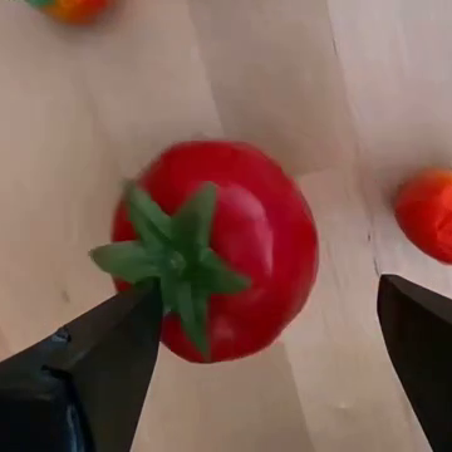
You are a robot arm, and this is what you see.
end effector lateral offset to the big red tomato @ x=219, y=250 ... 0.5 inches left
